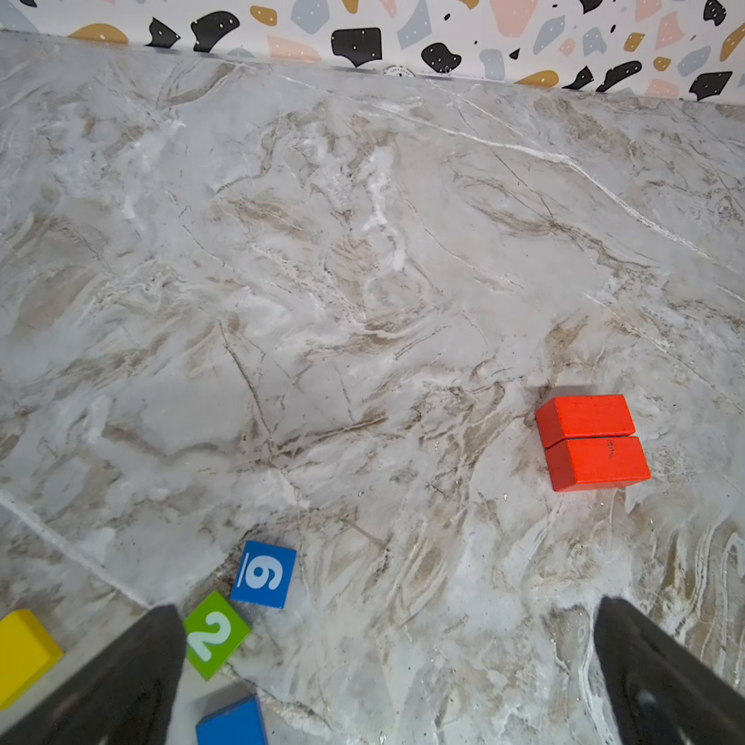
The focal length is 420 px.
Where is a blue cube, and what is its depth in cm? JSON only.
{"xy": [265, 572], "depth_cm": 24.0}
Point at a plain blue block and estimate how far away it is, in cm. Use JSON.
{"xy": [244, 722], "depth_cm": 21.3}
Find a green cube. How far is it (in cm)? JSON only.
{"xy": [215, 629], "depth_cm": 22.5}
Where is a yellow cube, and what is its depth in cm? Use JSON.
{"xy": [17, 653], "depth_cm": 20.6}
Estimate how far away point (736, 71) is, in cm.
57.9
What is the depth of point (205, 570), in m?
0.248
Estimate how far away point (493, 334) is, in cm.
35.4
